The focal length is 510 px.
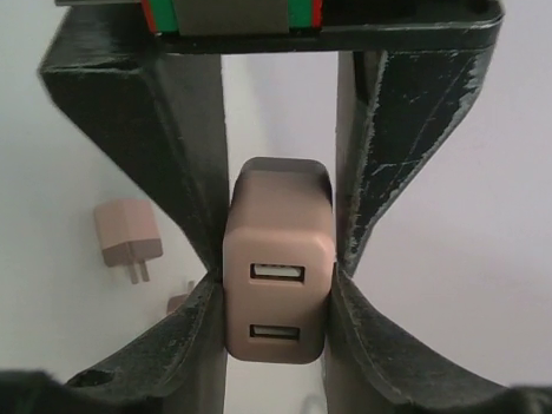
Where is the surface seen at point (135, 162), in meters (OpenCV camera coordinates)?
(-0.031, -0.010, 0.113)

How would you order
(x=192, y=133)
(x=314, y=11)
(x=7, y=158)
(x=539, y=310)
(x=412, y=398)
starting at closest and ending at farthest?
(x=412, y=398) → (x=314, y=11) → (x=192, y=133) → (x=7, y=158) → (x=539, y=310)

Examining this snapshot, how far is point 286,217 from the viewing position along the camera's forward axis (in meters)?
0.119

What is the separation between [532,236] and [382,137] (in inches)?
21.85

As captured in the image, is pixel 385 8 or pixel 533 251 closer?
pixel 385 8

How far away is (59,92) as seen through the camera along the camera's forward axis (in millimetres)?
99

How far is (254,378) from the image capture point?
0.510 m

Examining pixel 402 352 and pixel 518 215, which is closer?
pixel 402 352

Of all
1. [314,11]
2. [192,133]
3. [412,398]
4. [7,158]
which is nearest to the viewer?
[412,398]

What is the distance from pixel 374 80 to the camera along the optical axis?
0.308 feet

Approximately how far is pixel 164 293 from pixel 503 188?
41.0 centimetres

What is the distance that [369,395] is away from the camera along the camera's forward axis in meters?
0.070

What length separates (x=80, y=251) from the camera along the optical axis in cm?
34.9

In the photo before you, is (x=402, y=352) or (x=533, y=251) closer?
(x=402, y=352)

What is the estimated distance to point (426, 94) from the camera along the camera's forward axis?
0.096 meters

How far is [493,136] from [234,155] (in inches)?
12.06

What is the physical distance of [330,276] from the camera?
119mm

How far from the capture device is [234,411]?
18.17 inches

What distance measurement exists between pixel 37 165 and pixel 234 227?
0.869 ft

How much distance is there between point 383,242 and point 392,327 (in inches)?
22.22

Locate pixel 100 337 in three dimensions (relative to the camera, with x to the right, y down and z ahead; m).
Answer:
(-0.119, 0.089, 0.344)

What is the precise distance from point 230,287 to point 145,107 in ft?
0.151

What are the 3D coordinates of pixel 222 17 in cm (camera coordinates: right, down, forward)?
(-0.9, -3.2, 8.6)
